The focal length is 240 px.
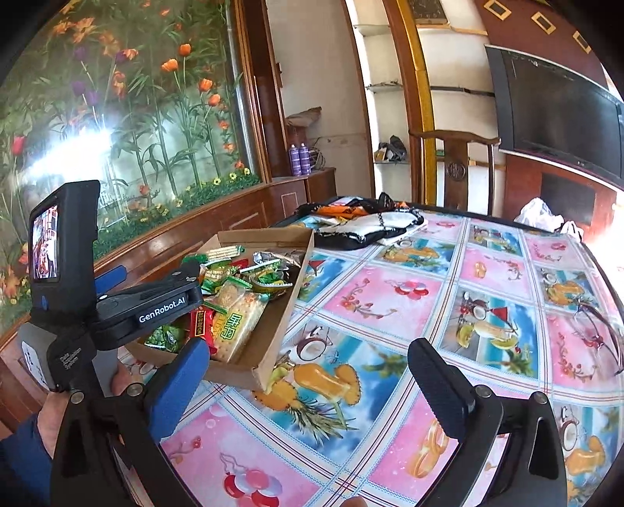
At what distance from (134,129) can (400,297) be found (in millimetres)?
1231

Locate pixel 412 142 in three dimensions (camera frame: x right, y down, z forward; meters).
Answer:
(0.650, -0.788, 1.239)

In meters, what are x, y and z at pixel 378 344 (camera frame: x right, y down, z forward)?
(0.074, 0.078, 0.236)

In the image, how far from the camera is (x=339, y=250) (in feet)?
1.435

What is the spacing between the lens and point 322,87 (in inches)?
56.82

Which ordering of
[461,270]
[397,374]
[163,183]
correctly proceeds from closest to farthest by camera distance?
[397,374] → [461,270] → [163,183]

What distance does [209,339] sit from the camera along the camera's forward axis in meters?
0.223

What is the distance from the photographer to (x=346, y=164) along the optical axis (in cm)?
169.0

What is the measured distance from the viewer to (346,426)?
162 millimetres

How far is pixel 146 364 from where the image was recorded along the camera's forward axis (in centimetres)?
23.8

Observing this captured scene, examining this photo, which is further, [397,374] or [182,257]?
[182,257]

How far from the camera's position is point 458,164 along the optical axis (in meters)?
0.871

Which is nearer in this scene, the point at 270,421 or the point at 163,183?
the point at 270,421

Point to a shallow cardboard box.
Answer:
[296, 281]

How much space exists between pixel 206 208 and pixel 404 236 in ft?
3.312

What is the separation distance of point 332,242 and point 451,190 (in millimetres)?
849

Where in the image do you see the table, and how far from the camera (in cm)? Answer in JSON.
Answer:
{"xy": [390, 296], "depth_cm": 29.8}

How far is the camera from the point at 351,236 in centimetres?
42.2

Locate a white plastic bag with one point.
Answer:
[542,217]

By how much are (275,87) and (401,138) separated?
927mm
